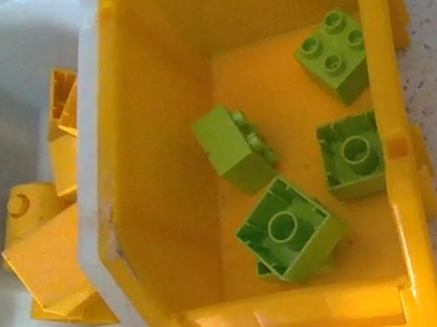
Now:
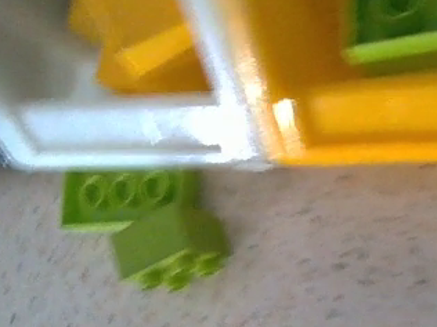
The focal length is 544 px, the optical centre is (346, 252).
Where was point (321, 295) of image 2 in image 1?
out of view
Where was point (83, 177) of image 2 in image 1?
out of view
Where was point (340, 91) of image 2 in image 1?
[217, 311]
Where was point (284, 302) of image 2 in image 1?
out of view
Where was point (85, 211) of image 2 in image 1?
out of view
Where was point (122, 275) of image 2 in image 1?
out of view
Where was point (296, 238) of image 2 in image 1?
out of view
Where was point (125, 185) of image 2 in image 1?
out of view
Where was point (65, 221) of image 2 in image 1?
out of view
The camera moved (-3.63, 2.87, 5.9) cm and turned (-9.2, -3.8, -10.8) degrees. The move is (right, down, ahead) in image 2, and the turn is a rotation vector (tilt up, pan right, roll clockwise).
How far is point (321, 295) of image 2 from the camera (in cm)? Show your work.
In image 1: out of view, so can't triangulate
Estimated depth ≈ 20.8 cm
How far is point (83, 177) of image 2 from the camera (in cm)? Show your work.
In image 1: out of view, so can't triangulate
Estimated depth ≈ 23.8 cm
